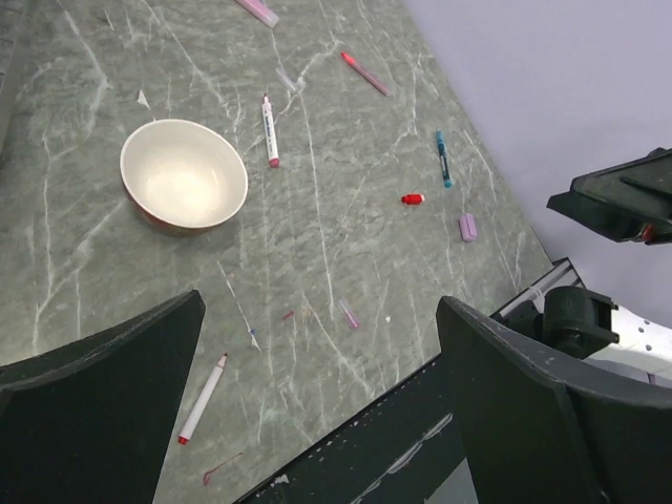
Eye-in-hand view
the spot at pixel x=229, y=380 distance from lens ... 39.5 cm
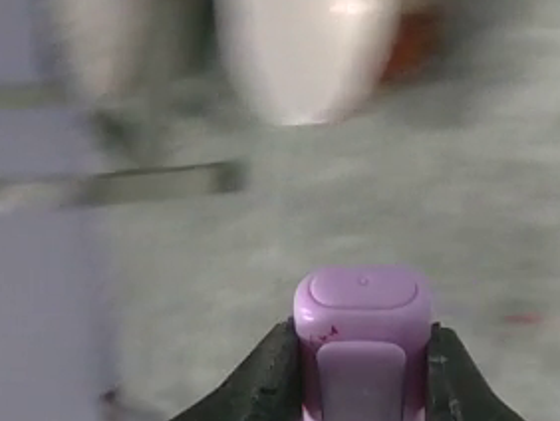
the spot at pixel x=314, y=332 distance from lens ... 13.0 cm
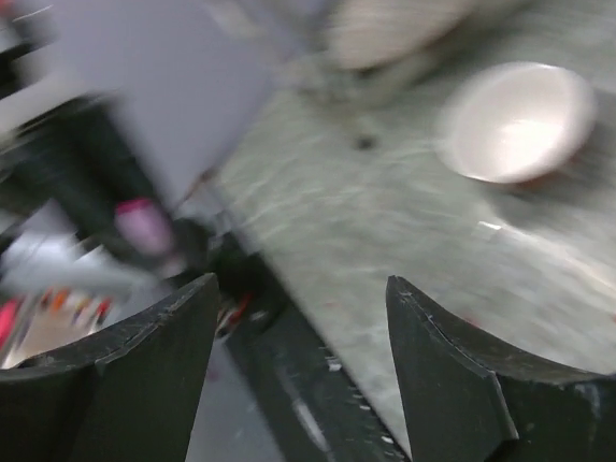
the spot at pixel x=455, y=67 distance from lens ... 51.1 cm
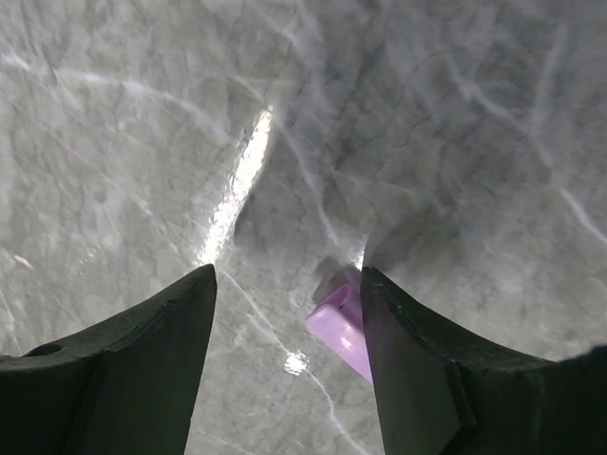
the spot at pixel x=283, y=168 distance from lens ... 14.2 cm
